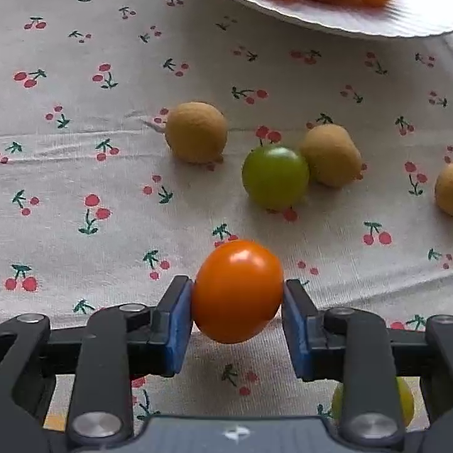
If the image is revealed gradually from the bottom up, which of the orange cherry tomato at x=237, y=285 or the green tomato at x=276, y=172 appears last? The green tomato
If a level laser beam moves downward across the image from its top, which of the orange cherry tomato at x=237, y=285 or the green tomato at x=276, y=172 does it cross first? The green tomato
